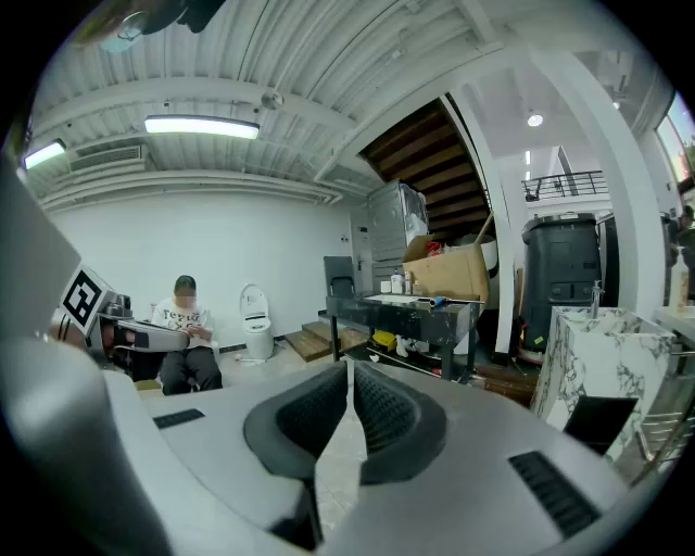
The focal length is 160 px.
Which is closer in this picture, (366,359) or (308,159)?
(366,359)

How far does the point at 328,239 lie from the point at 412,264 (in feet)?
7.777

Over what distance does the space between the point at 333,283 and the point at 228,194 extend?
2.444 metres

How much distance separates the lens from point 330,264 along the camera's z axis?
3.094 meters

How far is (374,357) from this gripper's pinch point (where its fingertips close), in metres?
1.262

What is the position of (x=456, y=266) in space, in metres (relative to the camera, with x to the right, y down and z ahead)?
(0.694, -0.087, 0.961)

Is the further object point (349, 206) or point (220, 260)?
point (349, 206)

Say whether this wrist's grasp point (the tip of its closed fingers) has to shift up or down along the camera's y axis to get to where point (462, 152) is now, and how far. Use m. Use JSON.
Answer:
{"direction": "up", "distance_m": 1.632}

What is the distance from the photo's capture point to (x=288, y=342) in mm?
2507

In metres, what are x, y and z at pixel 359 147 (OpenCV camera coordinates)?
(0.133, -1.783, 1.852)

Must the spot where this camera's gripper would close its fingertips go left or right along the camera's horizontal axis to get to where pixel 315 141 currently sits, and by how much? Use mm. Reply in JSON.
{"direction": "left", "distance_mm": 478}

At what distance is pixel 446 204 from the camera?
93.14 inches

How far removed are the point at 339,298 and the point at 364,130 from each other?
1923mm

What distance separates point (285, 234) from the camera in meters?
2.767

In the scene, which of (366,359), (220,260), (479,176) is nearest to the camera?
(366,359)

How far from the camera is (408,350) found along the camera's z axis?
125.6 cm

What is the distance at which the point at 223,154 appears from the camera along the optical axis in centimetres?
168.0

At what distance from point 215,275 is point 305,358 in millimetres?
1818

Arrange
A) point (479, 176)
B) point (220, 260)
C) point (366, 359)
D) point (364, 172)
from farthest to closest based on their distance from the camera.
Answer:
1. point (364, 172)
2. point (220, 260)
3. point (479, 176)
4. point (366, 359)

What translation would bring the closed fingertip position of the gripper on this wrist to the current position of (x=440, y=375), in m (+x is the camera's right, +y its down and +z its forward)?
(0.578, 0.550, 0.773)

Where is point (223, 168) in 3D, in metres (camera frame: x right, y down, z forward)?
(-2.061, -1.808, 1.972)

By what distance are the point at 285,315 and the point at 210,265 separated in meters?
1.447

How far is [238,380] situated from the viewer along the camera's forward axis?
1496mm

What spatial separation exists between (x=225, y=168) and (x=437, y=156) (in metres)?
3.216

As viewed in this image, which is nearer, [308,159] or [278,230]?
[308,159]

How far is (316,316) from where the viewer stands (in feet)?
10.036

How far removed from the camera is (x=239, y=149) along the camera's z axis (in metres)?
1.701
